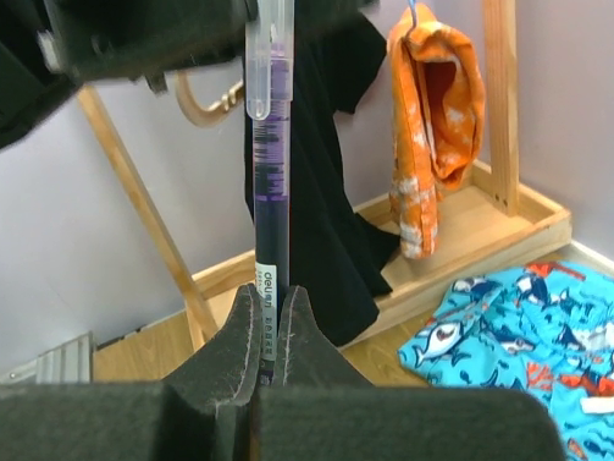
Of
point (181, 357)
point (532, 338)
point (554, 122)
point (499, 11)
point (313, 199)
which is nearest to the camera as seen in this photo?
point (313, 199)

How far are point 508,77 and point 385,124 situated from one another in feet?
0.715

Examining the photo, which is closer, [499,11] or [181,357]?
[499,11]

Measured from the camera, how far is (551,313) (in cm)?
59.9

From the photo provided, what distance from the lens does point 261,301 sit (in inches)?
5.11

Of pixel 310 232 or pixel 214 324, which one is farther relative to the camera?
pixel 214 324

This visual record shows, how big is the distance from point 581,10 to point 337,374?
0.638 metres

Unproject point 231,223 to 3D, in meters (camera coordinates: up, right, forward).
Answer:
(0.013, -0.130, 0.822)

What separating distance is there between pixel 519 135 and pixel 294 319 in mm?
733

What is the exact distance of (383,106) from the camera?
807 millimetres

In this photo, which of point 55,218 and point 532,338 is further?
point 55,218

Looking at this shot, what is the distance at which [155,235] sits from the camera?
0.600 metres

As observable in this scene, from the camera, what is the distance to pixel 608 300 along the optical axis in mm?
611

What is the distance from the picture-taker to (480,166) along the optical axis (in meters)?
0.835

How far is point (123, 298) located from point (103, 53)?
2.448ft

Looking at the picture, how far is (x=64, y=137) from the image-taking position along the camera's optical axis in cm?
66.1

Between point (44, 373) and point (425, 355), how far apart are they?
0.611m

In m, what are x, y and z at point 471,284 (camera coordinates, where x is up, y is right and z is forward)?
(-0.073, 0.224, 0.654)

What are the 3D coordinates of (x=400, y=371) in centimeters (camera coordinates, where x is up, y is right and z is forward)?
(-17.9, 12.0, 61.2)

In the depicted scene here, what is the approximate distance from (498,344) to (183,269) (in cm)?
40.6

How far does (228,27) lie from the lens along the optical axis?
9.8cm

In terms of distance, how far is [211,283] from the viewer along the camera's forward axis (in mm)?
803

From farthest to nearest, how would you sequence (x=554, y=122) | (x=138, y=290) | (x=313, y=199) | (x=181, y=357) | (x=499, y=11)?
(x=138, y=290) > (x=181, y=357) > (x=554, y=122) > (x=499, y=11) > (x=313, y=199)
